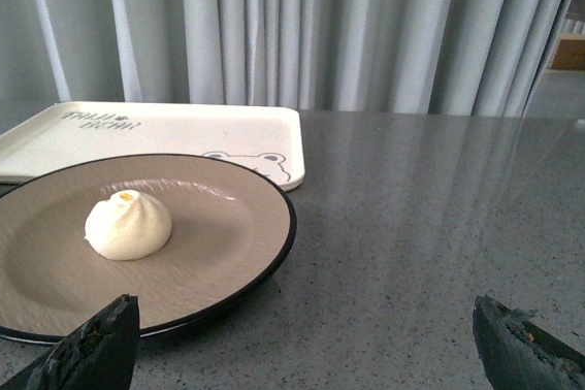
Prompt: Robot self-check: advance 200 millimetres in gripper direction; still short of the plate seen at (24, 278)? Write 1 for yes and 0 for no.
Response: 0

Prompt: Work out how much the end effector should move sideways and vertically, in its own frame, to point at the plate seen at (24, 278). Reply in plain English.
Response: Aligning the claw with the plate seen at (24, 278) in the end effector's frame takes 16 centimetres left and 9 centimetres down.

